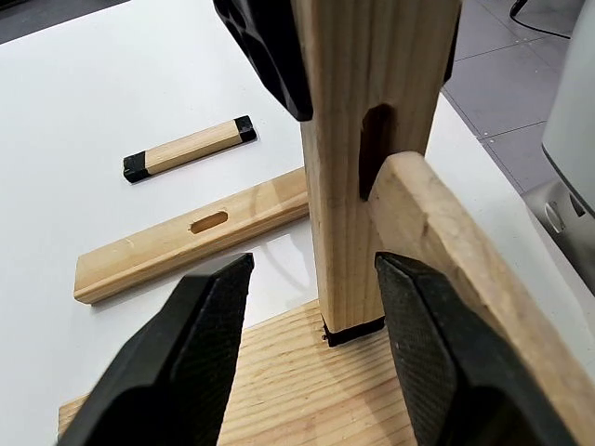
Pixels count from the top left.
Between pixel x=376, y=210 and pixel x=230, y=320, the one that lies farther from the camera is pixel x=376, y=210.
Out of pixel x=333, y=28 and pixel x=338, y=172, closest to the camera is pixel x=333, y=28.
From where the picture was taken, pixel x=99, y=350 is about 21.3 centimeters away.
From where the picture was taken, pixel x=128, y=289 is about 23.4 centimeters away.
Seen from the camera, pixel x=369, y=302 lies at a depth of 15.6 centimeters.
